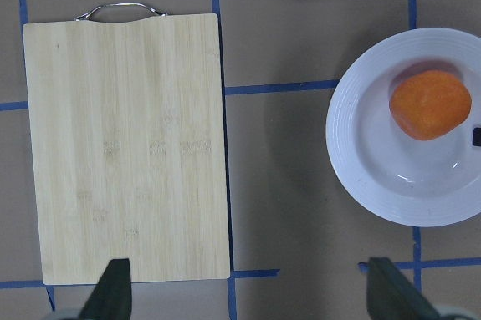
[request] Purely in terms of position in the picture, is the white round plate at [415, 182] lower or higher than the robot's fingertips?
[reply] In the picture, the white round plate at [415, 182] appears higher than the robot's fingertips.
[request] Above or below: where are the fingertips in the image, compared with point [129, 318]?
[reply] In the image, the fingertips are above point [129, 318].
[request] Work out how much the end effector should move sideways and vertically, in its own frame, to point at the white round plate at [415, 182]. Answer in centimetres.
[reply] The gripper should go 23.4 cm right and 4.5 cm down.
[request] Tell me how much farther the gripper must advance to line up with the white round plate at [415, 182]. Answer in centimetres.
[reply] 32.1 cm from the fingertips.
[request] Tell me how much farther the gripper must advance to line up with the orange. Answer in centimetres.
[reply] About 27.7 cm, forward only.
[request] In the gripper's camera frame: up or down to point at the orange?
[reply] Up from the camera's view.
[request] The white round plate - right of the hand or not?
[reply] yes
